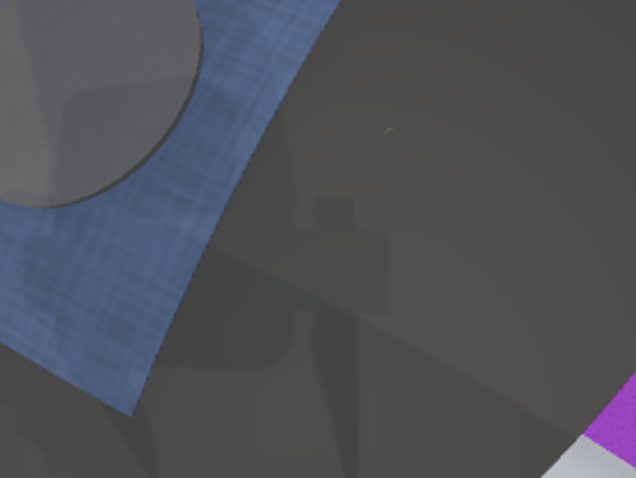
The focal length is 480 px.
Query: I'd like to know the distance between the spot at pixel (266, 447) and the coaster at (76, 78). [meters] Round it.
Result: Approximately 0.13 meters.
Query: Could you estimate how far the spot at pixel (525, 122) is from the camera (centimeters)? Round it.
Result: 14 centimeters.
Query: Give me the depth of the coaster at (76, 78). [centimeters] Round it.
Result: Estimated at 14 centimeters.
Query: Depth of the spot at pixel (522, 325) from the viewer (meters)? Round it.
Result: The depth is 0.14 meters.
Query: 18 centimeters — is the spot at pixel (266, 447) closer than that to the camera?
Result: yes
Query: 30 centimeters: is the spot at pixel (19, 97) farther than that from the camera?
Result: no
